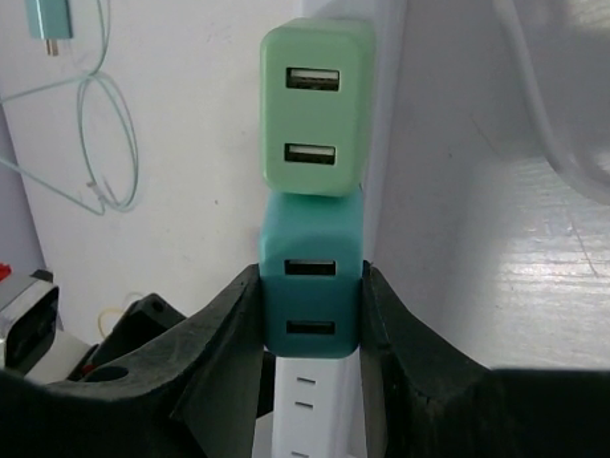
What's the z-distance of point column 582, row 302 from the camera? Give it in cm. about 19.3 centimetres
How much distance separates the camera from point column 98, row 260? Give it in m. about 0.591 metres
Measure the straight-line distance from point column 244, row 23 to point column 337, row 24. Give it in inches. about 7.7 inches
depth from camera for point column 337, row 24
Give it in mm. about 125 millimetres
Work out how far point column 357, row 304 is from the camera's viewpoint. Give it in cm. about 12.9 centimetres
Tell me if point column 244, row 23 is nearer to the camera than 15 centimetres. no
